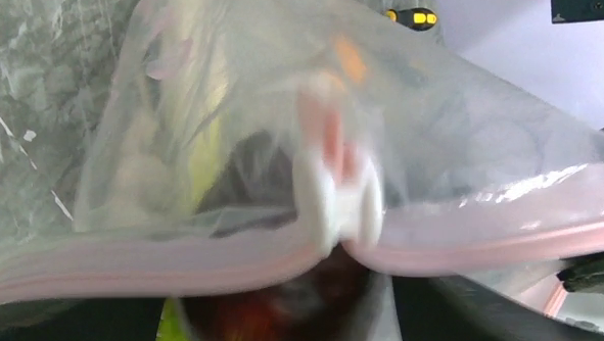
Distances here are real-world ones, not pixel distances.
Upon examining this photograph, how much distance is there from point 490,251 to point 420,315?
4.3 cm

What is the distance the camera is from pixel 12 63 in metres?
0.27

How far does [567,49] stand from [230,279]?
0.70 m

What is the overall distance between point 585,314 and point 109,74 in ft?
3.07

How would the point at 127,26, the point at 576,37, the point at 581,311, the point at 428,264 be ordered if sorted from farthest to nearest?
1. the point at 581,311
2. the point at 576,37
3. the point at 127,26
4. the point at 428,264

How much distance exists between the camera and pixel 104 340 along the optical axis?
95mm

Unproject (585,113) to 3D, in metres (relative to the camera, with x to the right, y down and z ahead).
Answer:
(0.419, -0.084, 0.655)

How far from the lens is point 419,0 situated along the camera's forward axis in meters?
0.64

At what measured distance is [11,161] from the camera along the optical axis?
0.27 m

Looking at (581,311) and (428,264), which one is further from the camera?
(581,311)

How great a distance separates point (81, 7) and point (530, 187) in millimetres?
313

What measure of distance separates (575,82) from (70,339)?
2.393ft

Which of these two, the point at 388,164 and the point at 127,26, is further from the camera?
the point at 127,26

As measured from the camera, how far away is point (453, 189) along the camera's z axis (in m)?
0.08

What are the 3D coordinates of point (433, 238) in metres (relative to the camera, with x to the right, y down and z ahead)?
(0.022, 0.011, 0.073)

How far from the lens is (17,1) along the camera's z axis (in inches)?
10.75

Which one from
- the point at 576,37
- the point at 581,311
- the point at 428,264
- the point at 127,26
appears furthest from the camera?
the point at 581,311

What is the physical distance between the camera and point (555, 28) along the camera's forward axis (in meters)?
0.62

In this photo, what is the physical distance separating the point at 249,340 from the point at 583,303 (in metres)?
0.96

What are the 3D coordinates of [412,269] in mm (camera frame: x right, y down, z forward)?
(18, 16, 71)

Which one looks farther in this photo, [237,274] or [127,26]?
[127,26]

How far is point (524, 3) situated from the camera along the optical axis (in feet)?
2.05

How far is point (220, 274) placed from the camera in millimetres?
78
